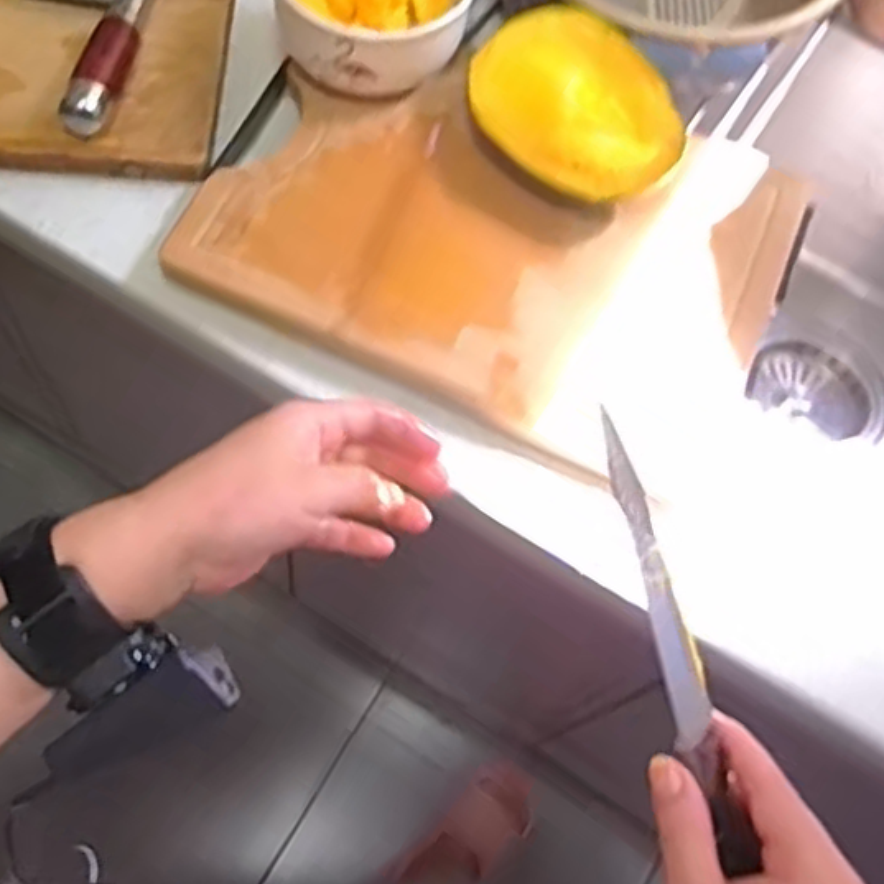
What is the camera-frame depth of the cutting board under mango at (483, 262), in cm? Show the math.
Opposite edges: (239, 166), (728, 402)
Actual size parallel to the image plane ≈ 33.3 cm
Size in pixels = √((728 − 239)² + (402 − 166)²) = 543 px
Focal length ≈ 980 px
Depth = focal length × actual size ÷ size in pixels = 980 × 33.3 ÷ 543 = 60.1 cm
